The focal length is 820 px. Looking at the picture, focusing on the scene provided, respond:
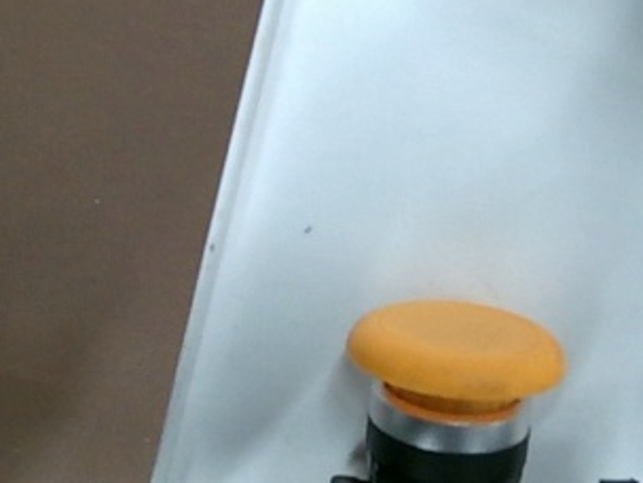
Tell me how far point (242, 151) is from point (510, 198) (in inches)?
2.04

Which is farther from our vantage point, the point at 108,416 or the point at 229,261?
the point at 108,416

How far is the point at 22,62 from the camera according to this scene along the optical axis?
37.8 cm

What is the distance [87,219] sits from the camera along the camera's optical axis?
387mm

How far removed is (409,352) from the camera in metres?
0.145

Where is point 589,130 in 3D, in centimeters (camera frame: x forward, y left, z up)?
(15.0, -5.1, 2.1)

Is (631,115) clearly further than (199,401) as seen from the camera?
No

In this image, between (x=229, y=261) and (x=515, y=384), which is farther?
(x=229, y=261)

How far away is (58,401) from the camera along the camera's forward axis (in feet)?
1.312

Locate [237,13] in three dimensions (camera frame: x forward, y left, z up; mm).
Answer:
(366, 37, 102)

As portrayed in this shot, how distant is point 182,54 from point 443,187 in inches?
9.64

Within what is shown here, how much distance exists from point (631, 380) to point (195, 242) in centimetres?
25.4

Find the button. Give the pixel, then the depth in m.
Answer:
(441,454), 0.141 m

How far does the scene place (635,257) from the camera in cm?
15.7

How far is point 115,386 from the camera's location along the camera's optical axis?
0.397 m

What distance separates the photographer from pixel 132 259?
38.9cm

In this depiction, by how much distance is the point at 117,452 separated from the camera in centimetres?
40.1

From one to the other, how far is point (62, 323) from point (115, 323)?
2.4 cm
